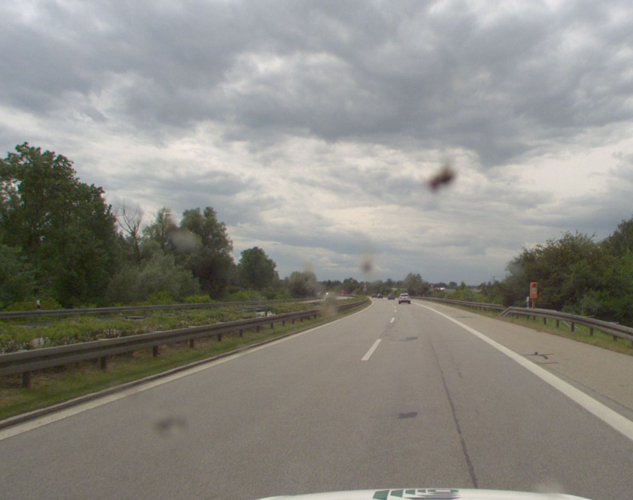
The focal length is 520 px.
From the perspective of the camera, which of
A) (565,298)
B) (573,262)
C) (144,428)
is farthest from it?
(573,262)

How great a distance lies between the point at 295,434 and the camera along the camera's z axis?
5.90 m

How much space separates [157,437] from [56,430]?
1470mm

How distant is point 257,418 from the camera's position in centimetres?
677

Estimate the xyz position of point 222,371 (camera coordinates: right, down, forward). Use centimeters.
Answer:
(-191, 265, 1179)

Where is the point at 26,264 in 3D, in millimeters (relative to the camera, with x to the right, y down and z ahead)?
(-33614, 2036, 70150)

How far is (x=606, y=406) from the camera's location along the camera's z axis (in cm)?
610

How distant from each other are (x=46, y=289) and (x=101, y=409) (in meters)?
71.0

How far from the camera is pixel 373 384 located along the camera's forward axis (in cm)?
879

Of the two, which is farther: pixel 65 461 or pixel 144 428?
pixel 144 428

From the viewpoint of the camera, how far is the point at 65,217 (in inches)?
2926

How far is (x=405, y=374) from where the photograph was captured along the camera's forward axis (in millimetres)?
9940

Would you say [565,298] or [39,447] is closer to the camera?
[39,447]

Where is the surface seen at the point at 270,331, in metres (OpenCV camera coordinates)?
(-1.65, 3.33, 21.79)

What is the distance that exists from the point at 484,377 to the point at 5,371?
24.0 ft

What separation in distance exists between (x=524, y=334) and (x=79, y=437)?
15.0 meters

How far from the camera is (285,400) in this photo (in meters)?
7.84

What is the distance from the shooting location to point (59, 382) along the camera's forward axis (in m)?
9.56

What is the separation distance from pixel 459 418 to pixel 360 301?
64.6 metres

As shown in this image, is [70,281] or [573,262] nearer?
[573,262]

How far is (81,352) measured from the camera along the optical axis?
9.66 m

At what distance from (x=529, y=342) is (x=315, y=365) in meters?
7.02

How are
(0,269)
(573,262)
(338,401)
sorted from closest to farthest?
(338,401)
(573,262)
(0,269)
